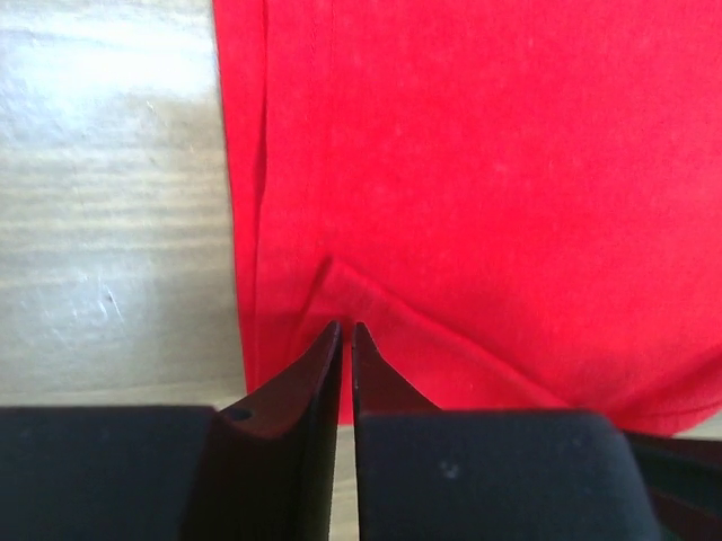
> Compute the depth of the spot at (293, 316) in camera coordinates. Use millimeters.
Approximately 152 millimeters
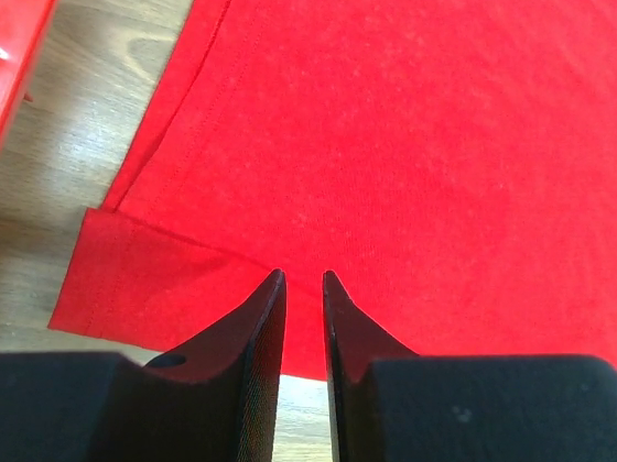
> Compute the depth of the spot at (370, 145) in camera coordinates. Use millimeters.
Approximately 255 millimeters
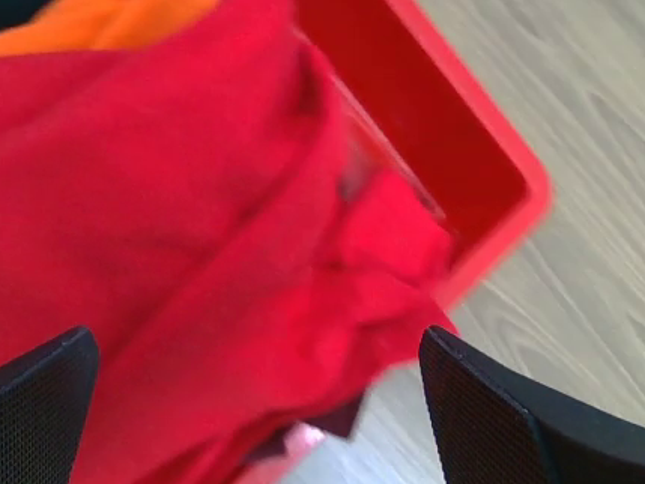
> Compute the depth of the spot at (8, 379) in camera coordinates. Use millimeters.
Approximately 102 millimeters
